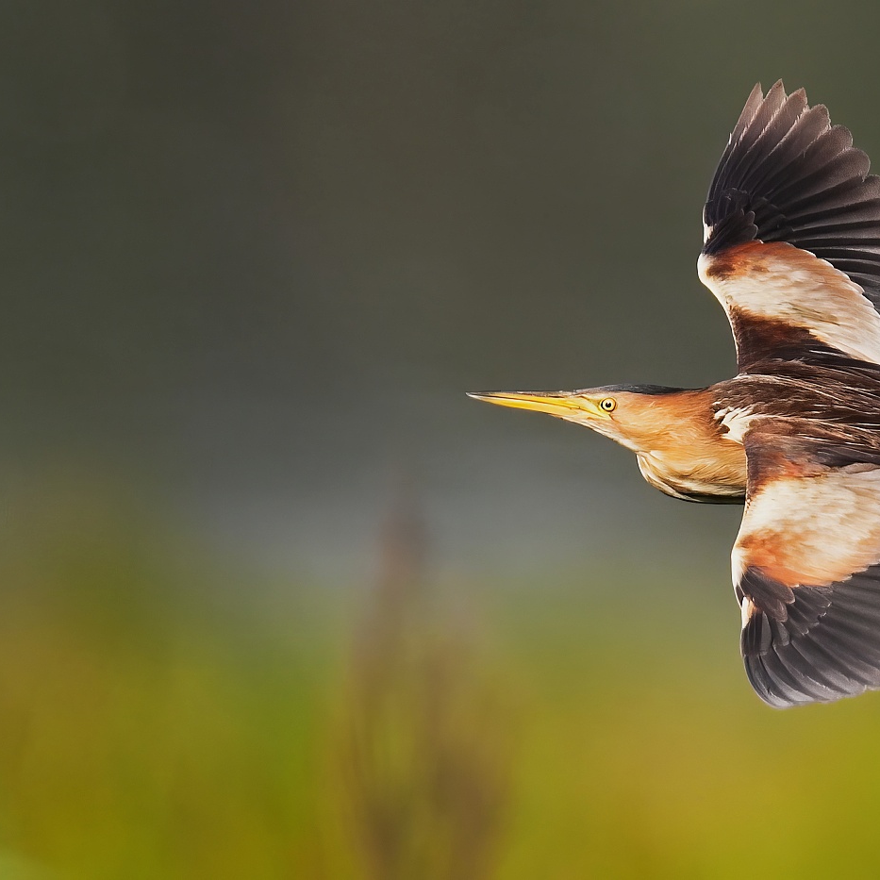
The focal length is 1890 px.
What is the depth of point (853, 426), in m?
1.077
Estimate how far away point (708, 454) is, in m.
1.119
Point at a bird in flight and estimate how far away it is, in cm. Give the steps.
Position in the image: (821, 419)
Opposite edges: (753, 91), (873, 689)
Size in pixels = sqrt((873 - 753)^2 + (689 - 91)^2) = 610 px
Real size ≈ 36.0 cm
Depth = focal length * real size / size in pixels = 1890 * 36.0 / 610 = 111.5 cm
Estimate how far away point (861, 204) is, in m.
1.263
